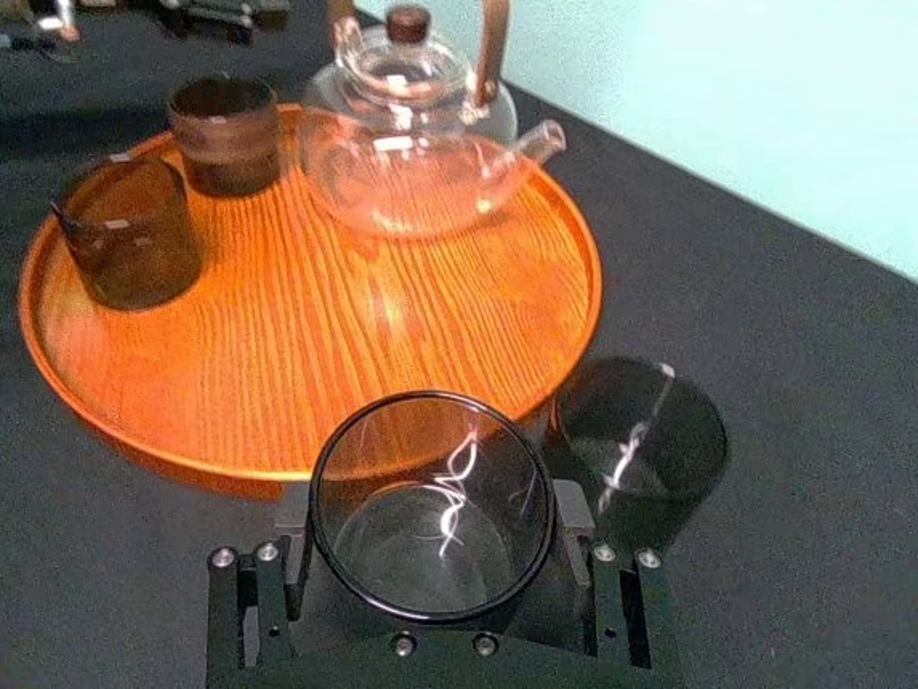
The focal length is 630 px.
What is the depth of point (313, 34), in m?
0.65
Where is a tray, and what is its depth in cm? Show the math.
Position in the image: (311, 354)
Endpoints: (36, 366), (579, 210)
Size in the image = √((579 - 36)² + (366 - 210)²) = 565 px
Real size ≈ 31.9 cm
Distance from the camera = focal length · real size / size in the image = 630 · 31.9 / 565 = 35.6 cm
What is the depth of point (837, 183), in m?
0.42
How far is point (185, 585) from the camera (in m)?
0.24
